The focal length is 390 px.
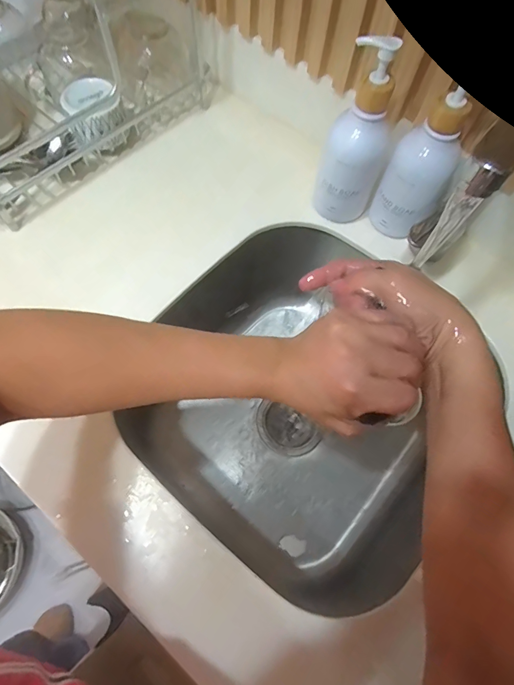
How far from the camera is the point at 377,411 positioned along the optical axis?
259 millimetres

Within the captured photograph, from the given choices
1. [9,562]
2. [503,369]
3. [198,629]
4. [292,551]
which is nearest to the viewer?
[198,629]

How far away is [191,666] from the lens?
1.090 ft

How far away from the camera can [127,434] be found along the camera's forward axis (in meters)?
0.567

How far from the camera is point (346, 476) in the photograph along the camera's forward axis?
592 mm

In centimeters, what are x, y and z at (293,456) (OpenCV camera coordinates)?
(5.7, 17.9, 61.2)

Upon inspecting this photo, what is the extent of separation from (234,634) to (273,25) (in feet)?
2.249

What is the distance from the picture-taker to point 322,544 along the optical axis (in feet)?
1.788

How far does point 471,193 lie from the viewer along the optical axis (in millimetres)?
247

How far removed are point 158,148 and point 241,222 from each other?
0.543 ft

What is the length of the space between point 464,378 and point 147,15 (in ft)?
1.905

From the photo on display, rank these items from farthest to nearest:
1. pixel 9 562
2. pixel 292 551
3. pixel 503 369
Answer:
pixel 9 562
pixel 292 551
pixel 503 369

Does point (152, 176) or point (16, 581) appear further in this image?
point (16, 581)

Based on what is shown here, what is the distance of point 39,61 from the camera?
533 mm

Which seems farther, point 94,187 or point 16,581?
point 16,581

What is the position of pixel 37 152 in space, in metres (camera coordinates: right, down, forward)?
(-0.300, -0.260, 0.531)

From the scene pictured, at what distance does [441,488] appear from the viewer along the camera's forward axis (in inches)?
10.62

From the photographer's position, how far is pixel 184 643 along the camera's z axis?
34.0cm

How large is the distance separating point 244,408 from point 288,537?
7.86 inches

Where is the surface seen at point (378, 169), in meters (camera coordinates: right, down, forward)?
(0.150, -0.213, 0.478)

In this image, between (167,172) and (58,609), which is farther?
(58,609)

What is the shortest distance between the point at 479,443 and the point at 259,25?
567mm

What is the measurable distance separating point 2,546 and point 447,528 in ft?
3.915
